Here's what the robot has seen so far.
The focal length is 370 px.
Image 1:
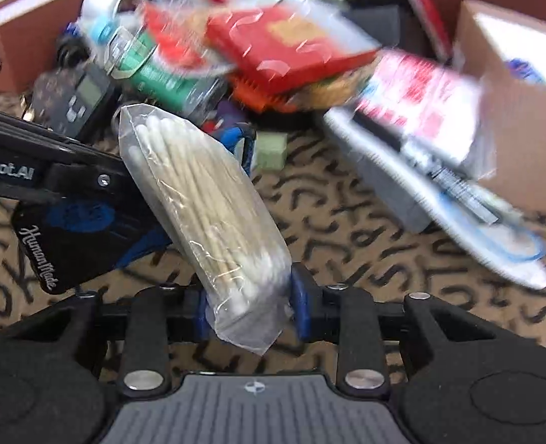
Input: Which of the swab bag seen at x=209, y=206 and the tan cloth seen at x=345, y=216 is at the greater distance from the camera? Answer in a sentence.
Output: Comparing how far the swab bag seen at x=209, y=206 and the tan cloth seen at x=345, y=216 are from the camera, the farther is the tan cloth.
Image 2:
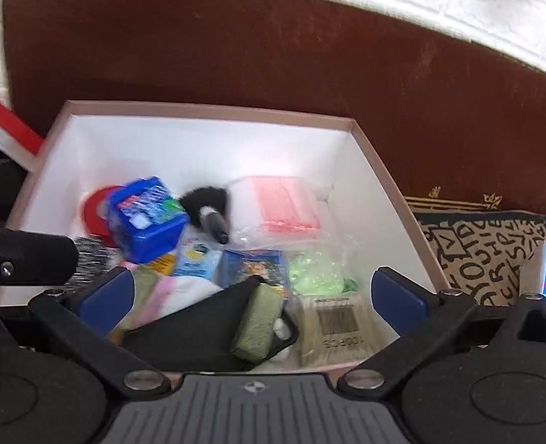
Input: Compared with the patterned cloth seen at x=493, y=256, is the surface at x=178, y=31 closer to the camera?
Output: yep
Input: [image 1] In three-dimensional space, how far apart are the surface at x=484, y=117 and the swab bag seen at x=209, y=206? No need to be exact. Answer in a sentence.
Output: Going straight from the surface at x=484, y=117 to the swab bag seen at x=209, y=206 covers 249mm.
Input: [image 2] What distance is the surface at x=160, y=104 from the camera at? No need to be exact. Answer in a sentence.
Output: Relative to the camera, the surface at x=160, y=104 sits at a depth of 332mm.
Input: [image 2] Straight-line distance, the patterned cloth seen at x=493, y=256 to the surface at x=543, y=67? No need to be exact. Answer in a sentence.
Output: Measured point to point, the patterned cloth seen at x=493, y=256 and the surface at x=543, y=67 are 276mm apart.
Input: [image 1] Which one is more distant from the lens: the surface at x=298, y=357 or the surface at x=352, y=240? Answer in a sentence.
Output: Of the surface at x=298, y=357 and the surface at x=352, y=240, the one farther from the camera is the surface at x=352, y=240.
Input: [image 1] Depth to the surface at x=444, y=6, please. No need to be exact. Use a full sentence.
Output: The distance between the camera and the surface at x=444, y=6 comes out to 409mm.
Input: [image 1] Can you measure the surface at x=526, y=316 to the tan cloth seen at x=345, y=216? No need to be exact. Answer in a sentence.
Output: Measured in 3D, the distance from the surface at x=526, y=316 to the tan cloth seen at x=345, y=216 is 159mm.
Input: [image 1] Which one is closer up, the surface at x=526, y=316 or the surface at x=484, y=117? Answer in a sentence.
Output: Between the surface at x=526, y=316 and the surface at x=484, y=117, the one more in the foreground is the surface at x=526, y=316.
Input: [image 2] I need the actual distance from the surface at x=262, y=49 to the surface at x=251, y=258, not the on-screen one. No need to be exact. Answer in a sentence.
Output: The straight-line distance between the surface at x=262, y=49 and the surface at x=251, y=258 is 197mm.
